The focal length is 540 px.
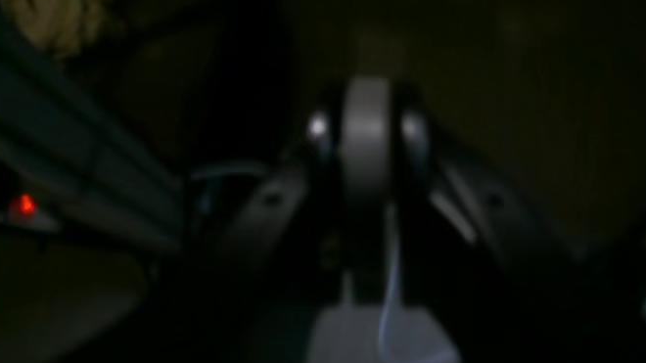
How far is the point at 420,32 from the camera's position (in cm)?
70.2

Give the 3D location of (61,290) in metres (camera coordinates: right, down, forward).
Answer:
(-0.306, 0.127, 0.680)

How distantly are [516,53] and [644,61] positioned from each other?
0.178 metres

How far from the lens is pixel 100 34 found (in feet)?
2.328

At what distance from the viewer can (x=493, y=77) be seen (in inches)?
26.92

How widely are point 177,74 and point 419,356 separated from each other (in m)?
0.472

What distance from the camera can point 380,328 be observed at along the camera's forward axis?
2.239ft

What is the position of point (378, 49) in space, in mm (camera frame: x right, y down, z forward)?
(75, -177, 702)

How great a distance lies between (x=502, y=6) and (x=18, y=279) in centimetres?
69.8

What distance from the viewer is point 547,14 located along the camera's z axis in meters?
0.695

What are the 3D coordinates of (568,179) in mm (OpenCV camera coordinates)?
(312, -3, 654)

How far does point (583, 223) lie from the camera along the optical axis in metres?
0.643

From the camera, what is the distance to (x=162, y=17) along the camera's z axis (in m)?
0.720

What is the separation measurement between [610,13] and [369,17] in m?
0.335

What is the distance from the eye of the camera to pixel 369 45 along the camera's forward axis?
70.4 centimetres

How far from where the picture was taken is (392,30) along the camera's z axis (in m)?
0.705
